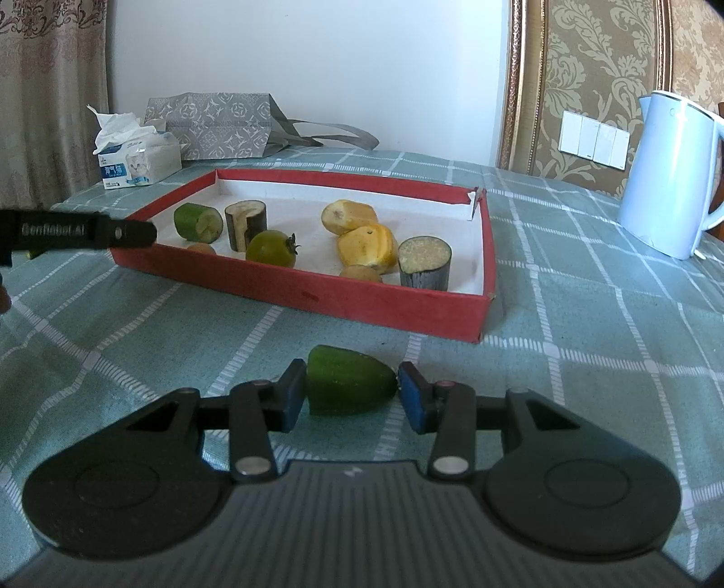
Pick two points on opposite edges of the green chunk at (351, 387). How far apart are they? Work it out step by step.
Actual size ≈ 2.7 cm
Endpoints: (351, 350), (351, 414)
Size in pixels = 414 - 350 = 64 px
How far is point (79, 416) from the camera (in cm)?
13.3
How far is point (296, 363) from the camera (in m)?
0.126
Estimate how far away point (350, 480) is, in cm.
5.3
